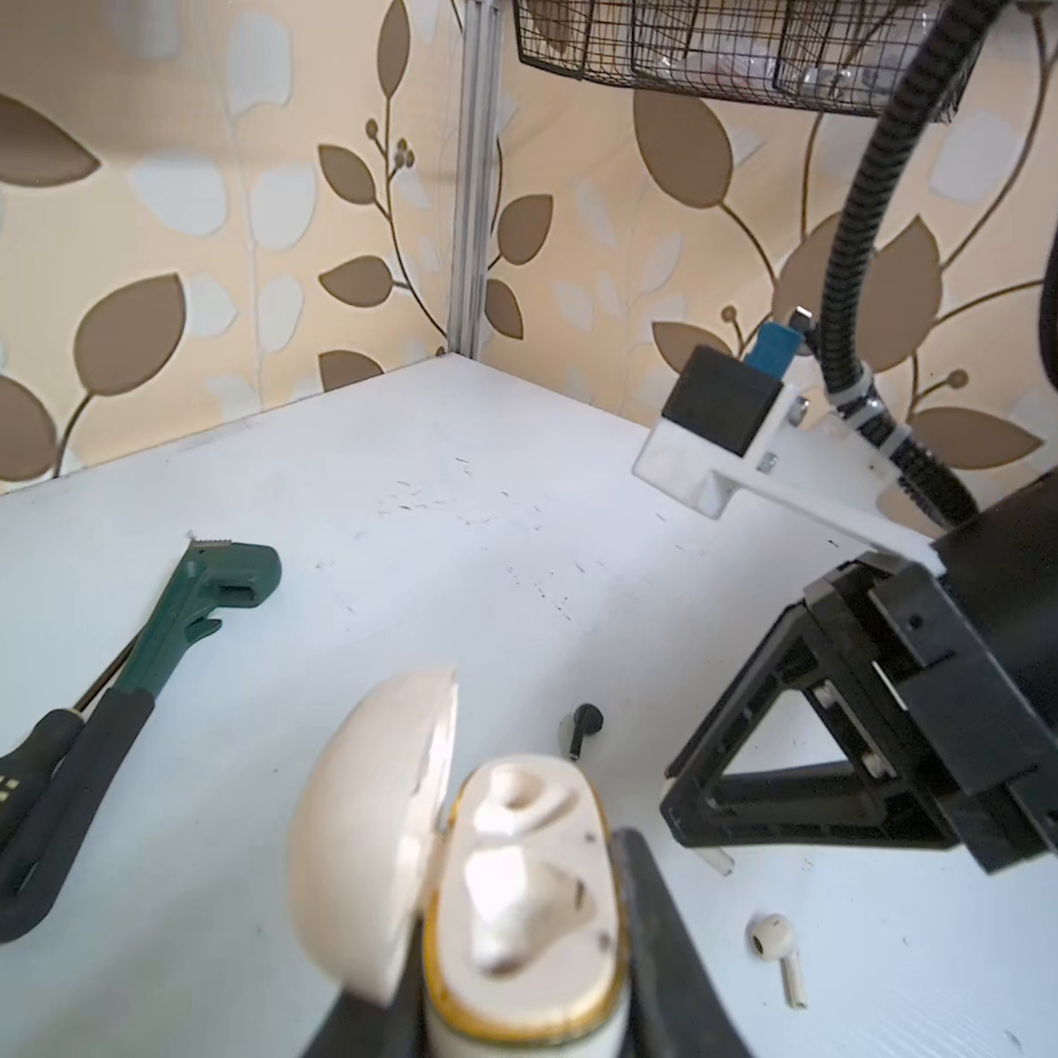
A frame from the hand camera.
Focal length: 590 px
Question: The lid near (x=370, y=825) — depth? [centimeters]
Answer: About 7.0 cm

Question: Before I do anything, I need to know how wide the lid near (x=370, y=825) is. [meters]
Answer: About 0.017 m

